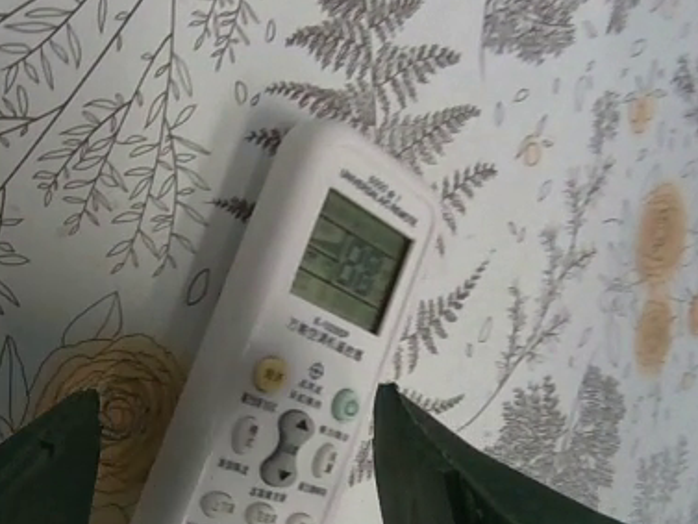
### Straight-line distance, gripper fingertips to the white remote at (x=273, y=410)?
0.014 metres

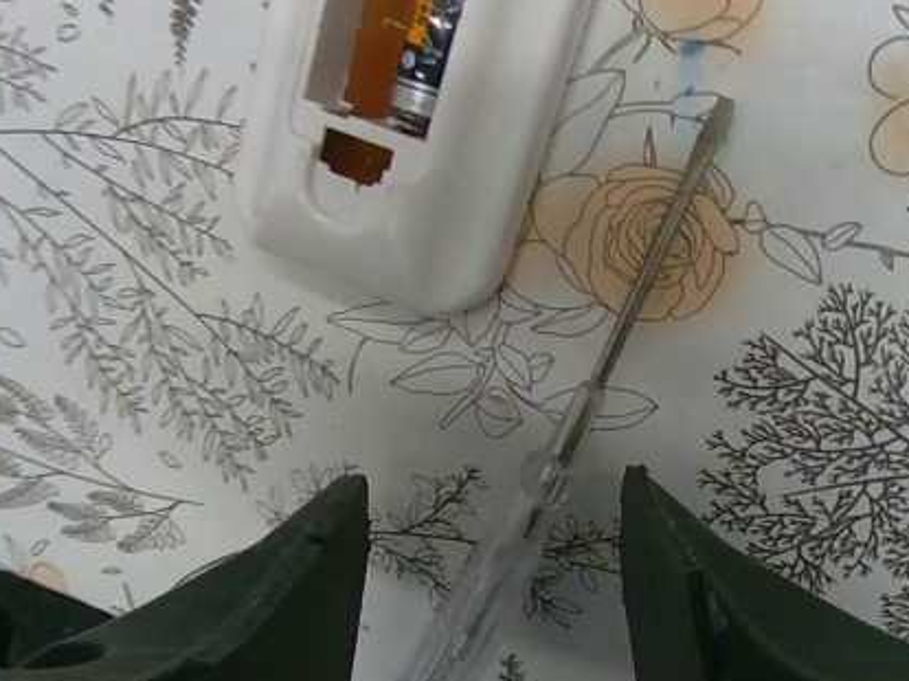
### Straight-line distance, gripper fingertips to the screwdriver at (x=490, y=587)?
0.029 metres

